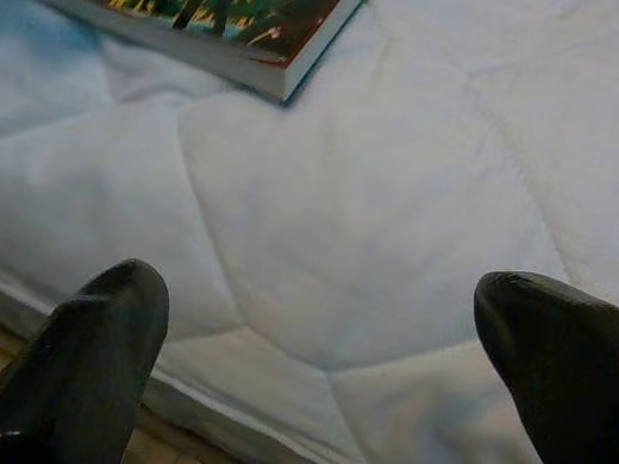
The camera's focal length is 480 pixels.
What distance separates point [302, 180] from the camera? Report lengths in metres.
roughly 0.15 metres
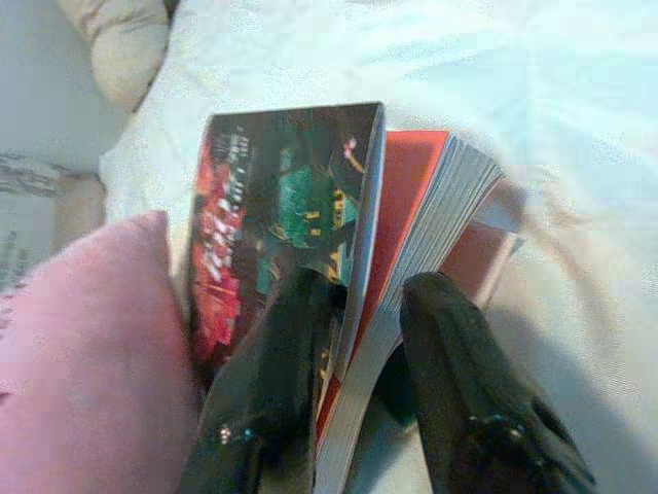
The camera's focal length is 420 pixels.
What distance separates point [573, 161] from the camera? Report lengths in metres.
roughly 0.11 metres
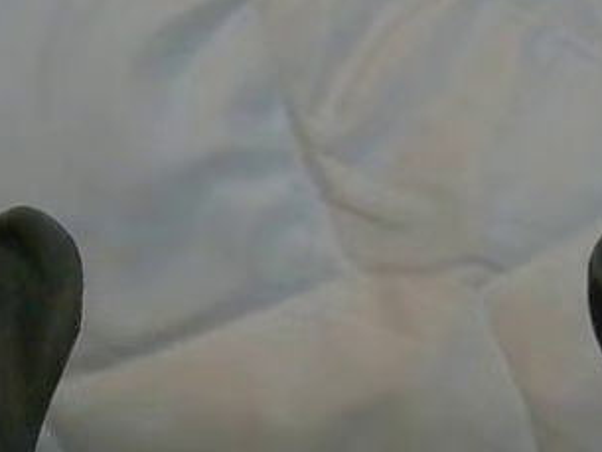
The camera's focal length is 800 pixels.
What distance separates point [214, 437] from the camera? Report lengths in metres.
roughly 0.21 metres
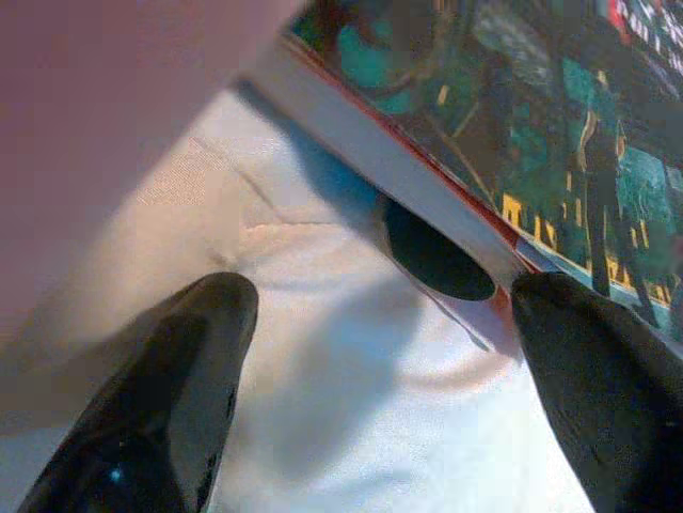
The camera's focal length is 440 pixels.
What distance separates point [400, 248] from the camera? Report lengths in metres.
roughly 0.12 metres
